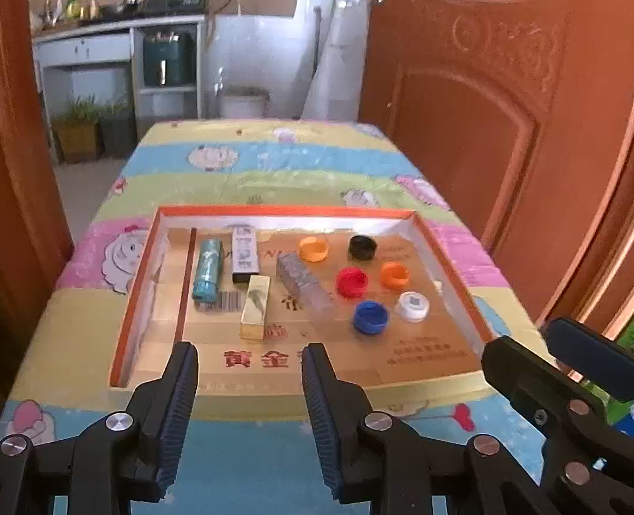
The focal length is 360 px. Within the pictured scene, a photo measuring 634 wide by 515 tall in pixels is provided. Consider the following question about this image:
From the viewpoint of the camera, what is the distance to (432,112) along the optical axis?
0.866 m

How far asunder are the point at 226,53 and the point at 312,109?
2.454 ft

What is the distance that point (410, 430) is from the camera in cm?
7.8

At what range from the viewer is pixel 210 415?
0.731ft

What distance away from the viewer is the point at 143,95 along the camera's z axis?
5.251 ft

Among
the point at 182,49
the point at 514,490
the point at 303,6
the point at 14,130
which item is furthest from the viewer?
the point at 303,6

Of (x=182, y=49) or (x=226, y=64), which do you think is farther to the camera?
(x=226, y=64)

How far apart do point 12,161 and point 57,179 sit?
167.6 cm

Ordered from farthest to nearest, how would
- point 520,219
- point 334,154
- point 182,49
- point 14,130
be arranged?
point 182,49 > point 520,219 > point 334,154 > point 14,130

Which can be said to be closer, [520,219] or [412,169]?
[412,169]

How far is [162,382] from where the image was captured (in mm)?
89

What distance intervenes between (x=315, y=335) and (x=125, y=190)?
1.149ft

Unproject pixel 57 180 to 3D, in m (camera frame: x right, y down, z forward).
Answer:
(-1.300, -0.402, 1.473)

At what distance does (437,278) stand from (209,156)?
0.407m

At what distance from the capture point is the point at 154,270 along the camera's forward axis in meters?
0.329

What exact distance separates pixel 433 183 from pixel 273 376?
814 millimetres

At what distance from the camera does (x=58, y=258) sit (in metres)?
0.314

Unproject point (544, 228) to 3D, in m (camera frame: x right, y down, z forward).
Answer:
(0.470, -0.056, 0.635)

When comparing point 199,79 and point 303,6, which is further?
point 303,6

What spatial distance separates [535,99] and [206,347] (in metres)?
0.722

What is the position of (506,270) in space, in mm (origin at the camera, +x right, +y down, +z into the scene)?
(436, 29, 748)

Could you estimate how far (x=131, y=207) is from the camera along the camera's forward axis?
420 millimetres

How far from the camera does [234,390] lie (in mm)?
229
